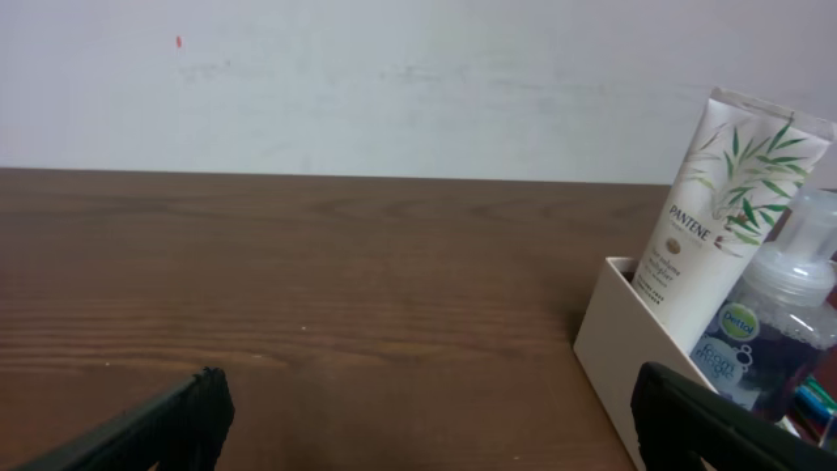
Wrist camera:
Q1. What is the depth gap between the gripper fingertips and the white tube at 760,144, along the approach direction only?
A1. Around 14.2 centimeters forward.

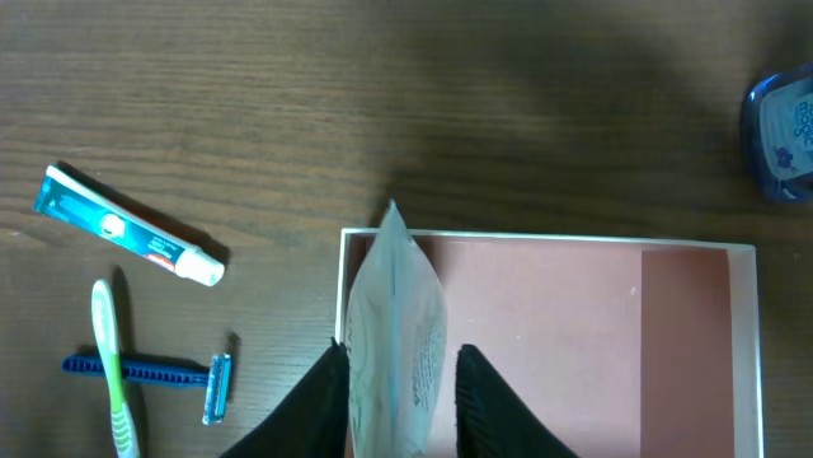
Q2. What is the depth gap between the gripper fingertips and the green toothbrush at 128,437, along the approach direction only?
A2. Around 10.9 centimeters forward.

